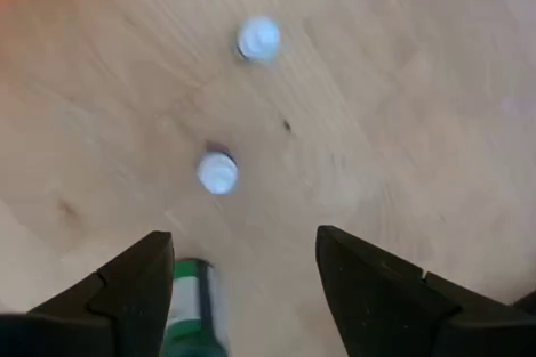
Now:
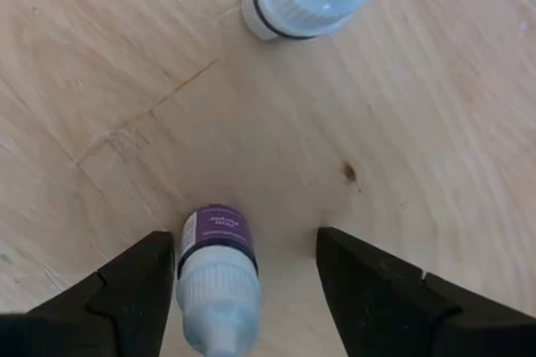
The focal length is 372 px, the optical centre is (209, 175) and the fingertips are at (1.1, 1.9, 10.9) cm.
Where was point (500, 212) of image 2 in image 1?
[364, 147]
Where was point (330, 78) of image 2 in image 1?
[273, 77]
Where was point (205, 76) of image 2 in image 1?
[215, 78]
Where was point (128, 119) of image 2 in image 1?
[178, 98]
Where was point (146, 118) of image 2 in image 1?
[186, 98]
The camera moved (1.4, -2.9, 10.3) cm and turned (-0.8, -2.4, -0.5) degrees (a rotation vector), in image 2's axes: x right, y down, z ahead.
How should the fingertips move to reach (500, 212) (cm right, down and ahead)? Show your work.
Same point in image 1: (364, 147)
Lens distortion: small
Corrected for the turn = (364, 147) rotated by (0.8, 2.4, 0.5) degrees = (383, 143)
Shift in x = 383 − 500 = -117 px
Pixels from centre = 383 − 209 = 174 px
Depth = (focal length × move right − pixels from centre × move ahead) ÷ shift = (372 × 1.4 − 174 × 10.3) ÷ (-117) = (520.8 − 1792.2) ÷ (-117) = -1271.4 ÷ (-117) = 10.9 cm
Right of the camera = (x − centre x) × depth ÷ focal length = (500 − 209) × 10.9 ÷ 372 = 8.5 cm
Down from the camera = (y − centre y) × depth ÷ focal length = (212 − 175) × 10.9 ÷ 372 = 1.1 cm
From the fingertips = (right, down, depth) − fingertips = (8.5, 1.1, 10.9) − (1.1, 1.9, 10.9) = (7.4, -0.8, 0.0) cm
Would the fingertips close on that exact spot? no
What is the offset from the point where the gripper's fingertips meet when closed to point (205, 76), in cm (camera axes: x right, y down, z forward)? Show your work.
Same point in image 1: (215, 78)
Lens distortion: small
Corrected for the turn = (215, 78) rotated by (0.8, 2.4, 0.5) degrees = (232, 72)
Shift in x = 232 − 205 = 27 px
Pixels from centre = 232 − 209 = 23 px
Depth = (focal length × move right − pixels from centre × move ahead) ÷ shift = (372 × 1.4 − 23 × 10.3) ÷ 27 = (520.8 − 236.9) ÷ 27 = 283.9 ÷ 27 = 10.5 cm
Right of the camera = (x − centre x) × depth ÷ focal length = (205 − 209) × 10.5 ÷ 372 = -0.1 cm
Down from the camera = (y − centre y) × depth ÷ focal length = (76 − 175) × 10.5 ÷ 372 = -2.8 cm
From the fingertips = (right, down, depth) − fingertips = (-0.1, -2.8, 10.5) − (1.1, 1.9, 10.9) = (-1.2, -4.7, -0.4) cm
Would the fingertips close on that exact spot? no
